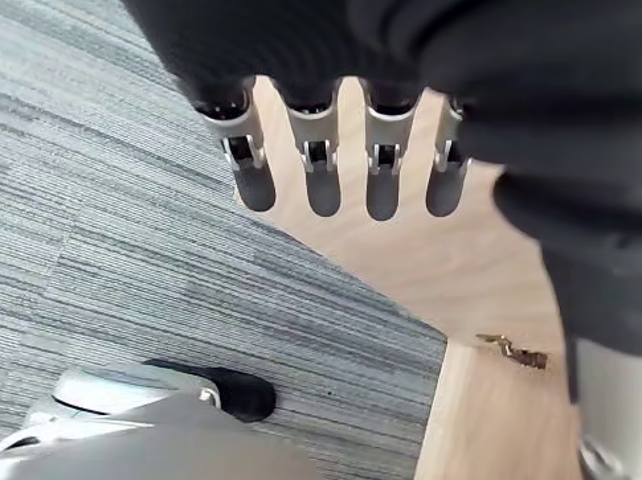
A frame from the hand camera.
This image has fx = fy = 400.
(1) Is the surface at (56,352) further away from the camera than the surface at (352,392)? (Y/N)
Solution: N
(2) Tell which is farther away: the surface at (621,443) or the surface at (138,325).
Solution: surface at (138,325)
(3) I'd like the distance from the camera to the surface at (441,142). Answer in m.
Solution: 0.116
(4) How far would I have to move to get from the surface at (352,392) to the carpet at (95,217) in a straight line? Answer in m.
Solution: 0.447
